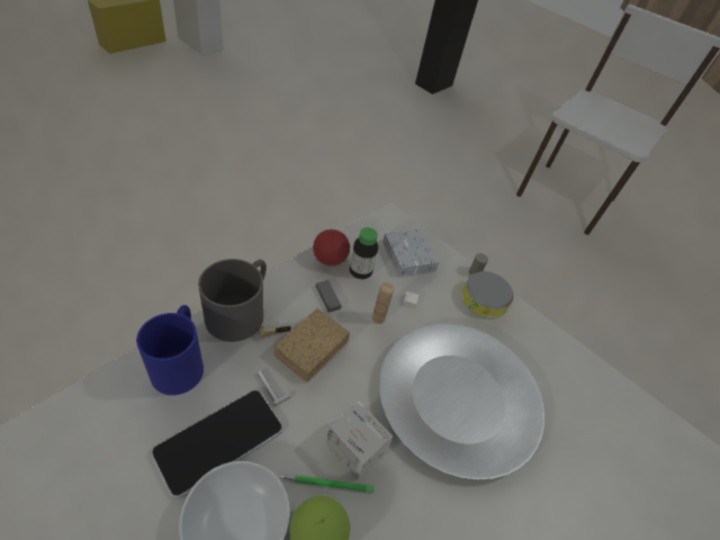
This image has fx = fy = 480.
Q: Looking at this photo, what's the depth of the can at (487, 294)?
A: roughly 0.820 m
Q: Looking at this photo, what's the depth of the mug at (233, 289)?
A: roughly 0.771 m
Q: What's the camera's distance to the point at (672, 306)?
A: roughly 2.092 m
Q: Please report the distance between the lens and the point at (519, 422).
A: roughly 0.695 m
